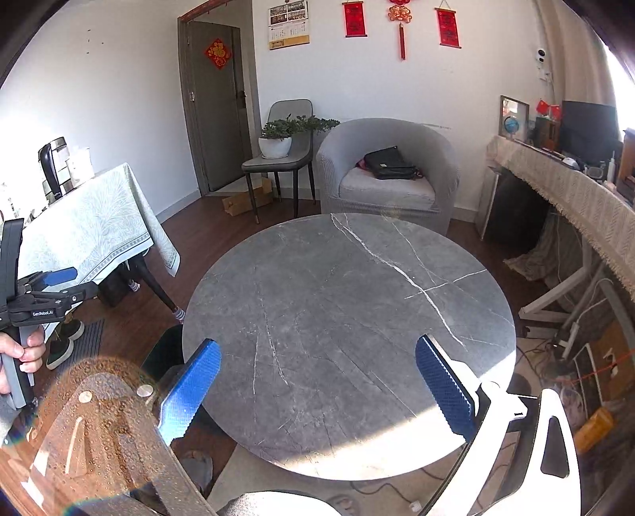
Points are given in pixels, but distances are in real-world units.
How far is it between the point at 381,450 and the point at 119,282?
1.48 meters

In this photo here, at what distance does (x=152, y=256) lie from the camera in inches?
56.52

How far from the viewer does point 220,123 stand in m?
2.17

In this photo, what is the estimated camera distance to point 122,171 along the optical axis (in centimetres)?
51.0

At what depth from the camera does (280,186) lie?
1.96 metres

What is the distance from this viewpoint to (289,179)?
1884 mm

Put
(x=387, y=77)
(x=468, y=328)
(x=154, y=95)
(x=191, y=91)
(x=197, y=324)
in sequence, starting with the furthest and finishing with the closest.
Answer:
(x=191, y=91) → (x=154, y=95) → (x=387, y=77) → (x=197, y=324) → (x=468, y=328)

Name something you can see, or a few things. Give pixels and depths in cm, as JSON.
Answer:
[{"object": "round table", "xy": [349, 318], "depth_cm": 29.7}]

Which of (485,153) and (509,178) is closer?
(509,178)

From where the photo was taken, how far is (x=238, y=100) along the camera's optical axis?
225.4 cm

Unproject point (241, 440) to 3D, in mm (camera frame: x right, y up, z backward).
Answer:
(-71, -162, -178)

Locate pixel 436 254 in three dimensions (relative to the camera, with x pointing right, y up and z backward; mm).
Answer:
(211, 23, -394)

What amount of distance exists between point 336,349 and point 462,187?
66.80 inches

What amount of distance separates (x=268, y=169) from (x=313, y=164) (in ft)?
1.57

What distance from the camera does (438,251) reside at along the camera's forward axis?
1.312 feet

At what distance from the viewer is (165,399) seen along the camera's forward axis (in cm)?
6.2

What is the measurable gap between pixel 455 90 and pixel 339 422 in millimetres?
1783

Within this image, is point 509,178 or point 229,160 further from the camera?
point 229,160
